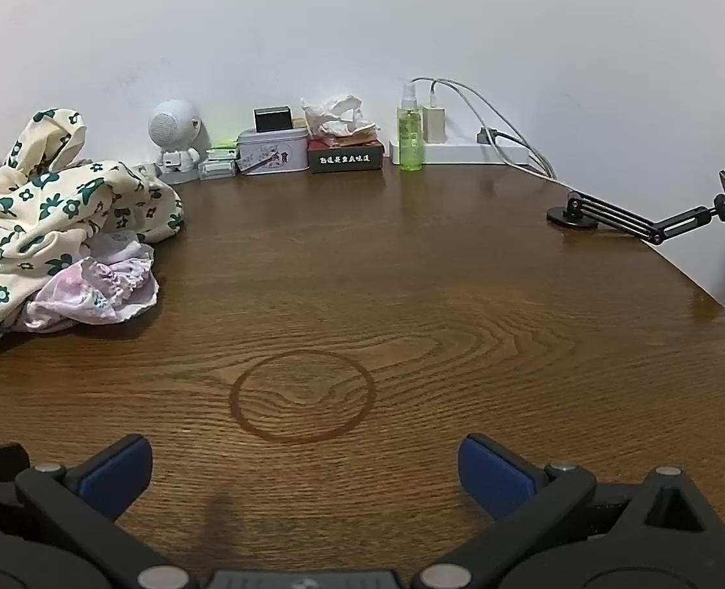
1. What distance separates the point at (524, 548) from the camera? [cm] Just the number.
6.2
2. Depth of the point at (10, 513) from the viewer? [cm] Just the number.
6.3
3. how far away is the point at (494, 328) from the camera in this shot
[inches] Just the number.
12.3
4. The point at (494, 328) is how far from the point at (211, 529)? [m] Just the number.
0.215
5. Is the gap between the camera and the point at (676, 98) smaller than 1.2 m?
Yes
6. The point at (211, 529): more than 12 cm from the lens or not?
Yes
